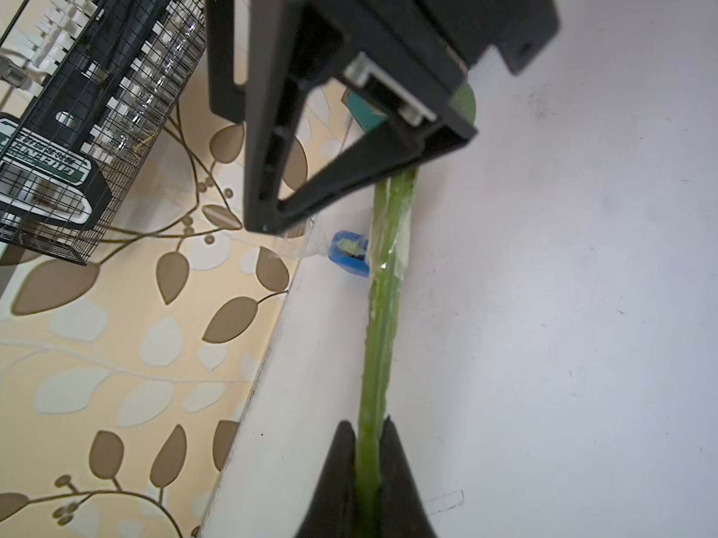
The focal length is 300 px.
1. Camera-to-spot at pixel [514, 215] range? In centimetres, please. A rough figure will do. Spell it out.
thirty-eight centimetres
2. Camera-to-bouquet near [385, 288] range? In centimetres, please. A rough figure will do. Spell it out.
nine centimetres
3. Camera-to-spot at pixel [185, 354] range? In centimetres, please. A rough figure will do. Spell it out.
fifty-six centimetres
4. Camera-to-spot at pixel [49, 407] range? In centimetres, please. A rough figure will do. Spell it out.
forty-six centimetres
5. Camera-to-spot at pixel [77, 214] range? In centimetres, please. A rough figure will do. Spell it out.
thirty-six centimetres
